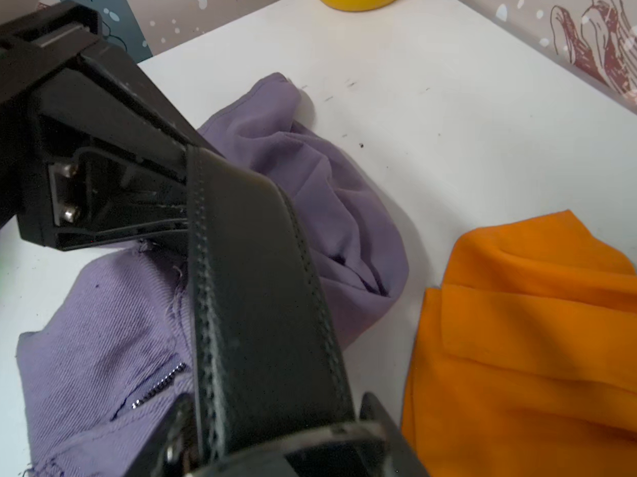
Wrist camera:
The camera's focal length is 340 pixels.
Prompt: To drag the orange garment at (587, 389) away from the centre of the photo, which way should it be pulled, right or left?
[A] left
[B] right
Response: B

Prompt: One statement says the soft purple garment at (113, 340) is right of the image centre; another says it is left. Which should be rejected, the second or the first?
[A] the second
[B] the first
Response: B

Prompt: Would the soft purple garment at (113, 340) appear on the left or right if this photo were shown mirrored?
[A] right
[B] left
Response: A

